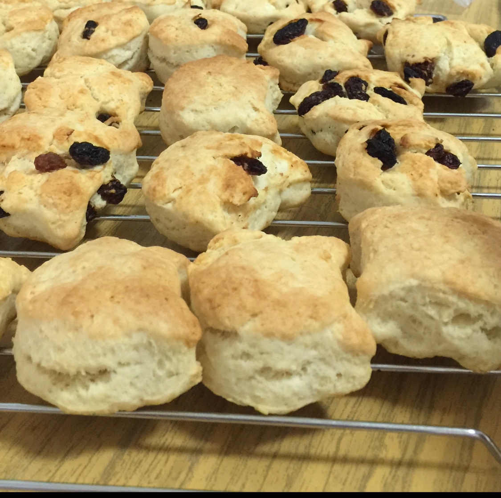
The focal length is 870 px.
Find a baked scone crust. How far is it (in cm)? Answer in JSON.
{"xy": [405, 172], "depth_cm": 35.0}
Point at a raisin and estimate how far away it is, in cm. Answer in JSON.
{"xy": [383, 149], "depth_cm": 35.5}
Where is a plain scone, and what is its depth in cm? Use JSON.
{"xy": [107, 329], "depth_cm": 27.7}
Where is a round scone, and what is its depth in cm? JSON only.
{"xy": [279, 321], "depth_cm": 28.2}
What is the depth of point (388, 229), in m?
0.314
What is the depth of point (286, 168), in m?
0.365
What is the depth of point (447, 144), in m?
0.366
